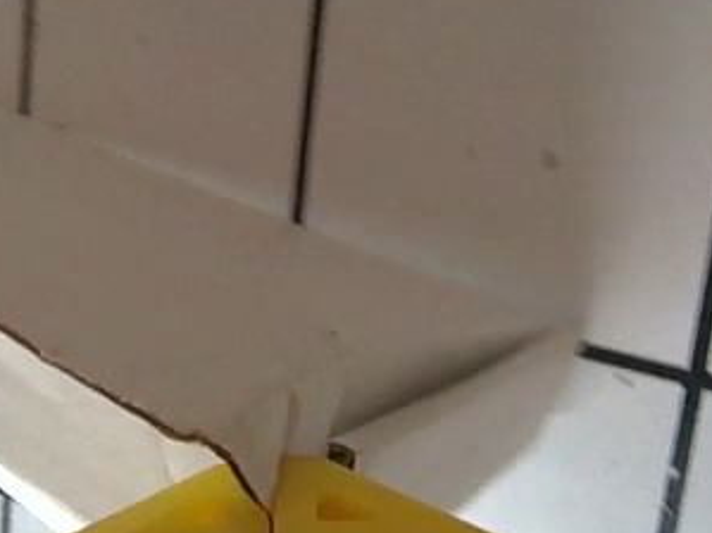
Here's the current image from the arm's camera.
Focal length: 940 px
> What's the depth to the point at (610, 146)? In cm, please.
roughly 21.1 cm
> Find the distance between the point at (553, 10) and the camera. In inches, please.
roughly 8.2 in
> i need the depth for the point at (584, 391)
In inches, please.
roughly 8.8 in
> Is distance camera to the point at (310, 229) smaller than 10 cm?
no
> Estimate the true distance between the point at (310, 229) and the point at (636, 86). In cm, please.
roughly 8.7 cm
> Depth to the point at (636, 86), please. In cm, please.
roughly 20.6 cm
